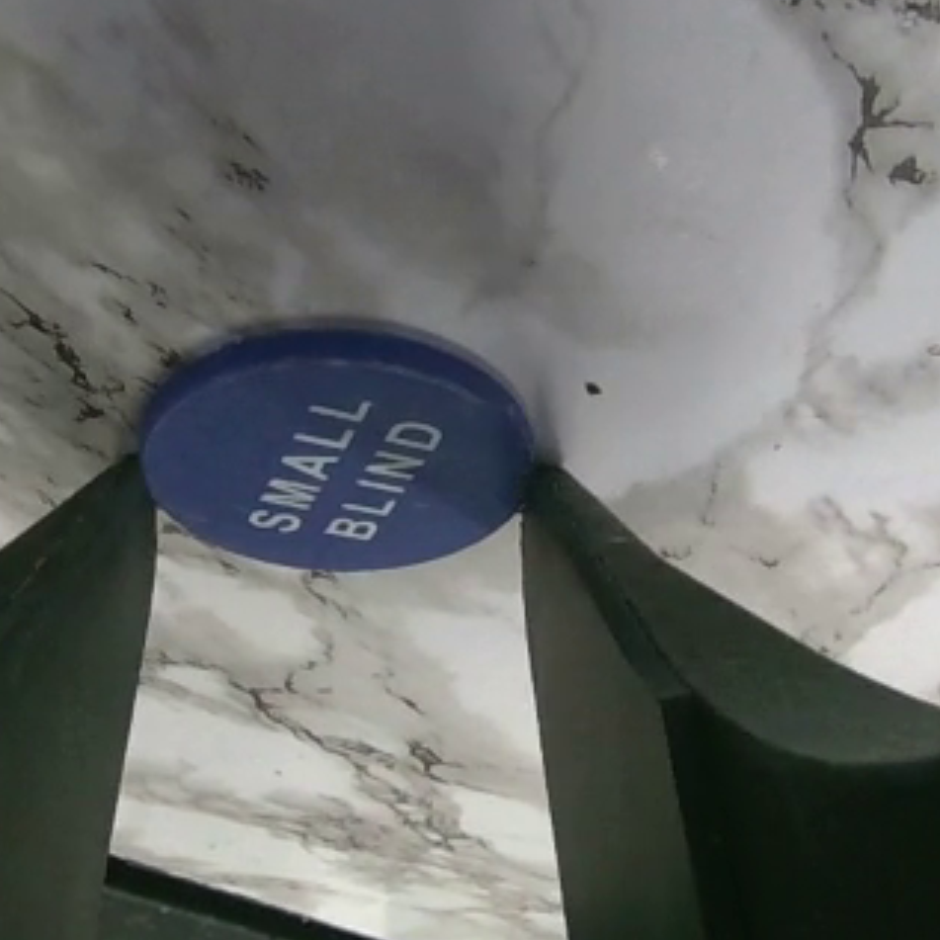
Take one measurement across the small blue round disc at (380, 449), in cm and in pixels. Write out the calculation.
True span ≈ 4.6 cm
Edge pixels: (143, 449), (532, 449)
Apparent span = 532 − 143 = 389 px
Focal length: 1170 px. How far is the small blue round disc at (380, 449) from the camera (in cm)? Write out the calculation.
Depth = focal length × true span ÷ apparent span = 1170 × 4.6 ÷ 389 = 13.8 cm
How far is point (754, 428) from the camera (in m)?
0.139
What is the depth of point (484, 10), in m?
0.094
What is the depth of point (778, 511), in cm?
15.4
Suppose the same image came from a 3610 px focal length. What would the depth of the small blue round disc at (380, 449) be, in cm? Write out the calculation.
Depth = focal length × true span ÷ apparent span = 3610 × 4.6 ÷ 389 = 42.7 cm
